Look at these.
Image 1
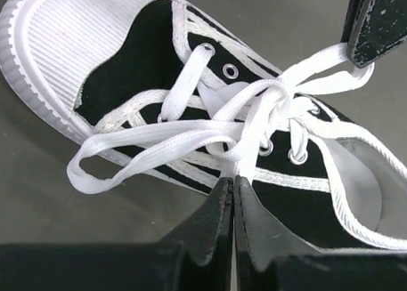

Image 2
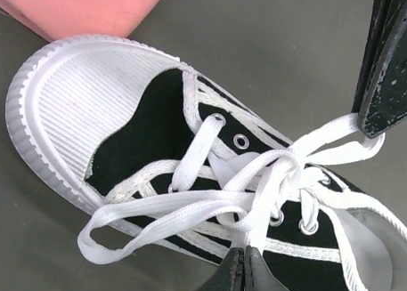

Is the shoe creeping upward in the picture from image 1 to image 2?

No

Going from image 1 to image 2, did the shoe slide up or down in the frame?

Down

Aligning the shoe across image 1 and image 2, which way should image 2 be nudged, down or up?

Up

